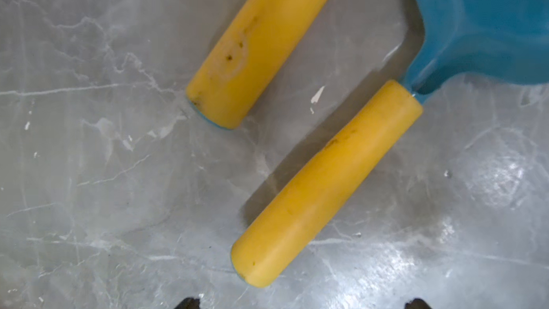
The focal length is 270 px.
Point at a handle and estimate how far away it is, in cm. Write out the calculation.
Location: (317, 192)
Endpoints: (240, 275), (410, 93)
Apparent size = sqrt((410 - 240)^2 + (275 - 93)^2) = 249 px
True size: about 10.0 cm
Distance from the camera = focal length * true size / apparent size = 270 * 10.0 / 249 = 10.8 cm
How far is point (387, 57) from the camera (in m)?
0.11
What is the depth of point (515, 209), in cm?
11.0
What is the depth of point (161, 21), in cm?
13.2
